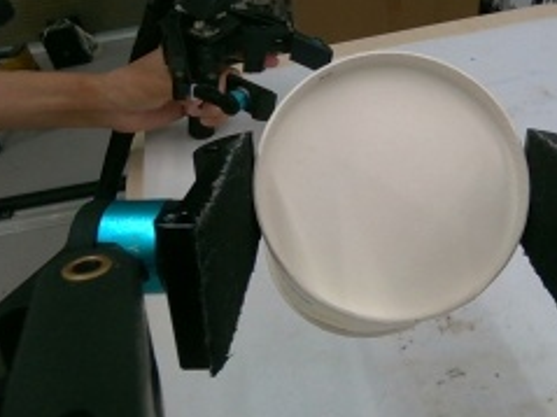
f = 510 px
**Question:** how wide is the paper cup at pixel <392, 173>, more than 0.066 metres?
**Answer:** Nope.

